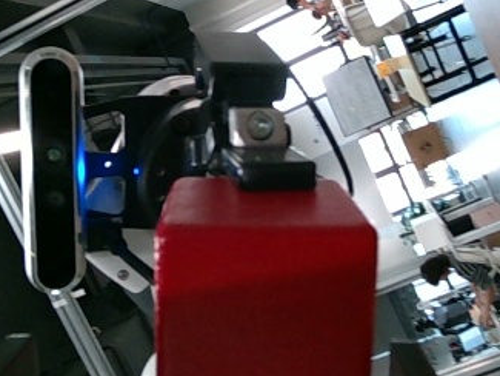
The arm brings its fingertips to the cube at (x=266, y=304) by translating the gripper 1.2 centimetres right, 3.3 centimetres up and 4.6 centimetres back.
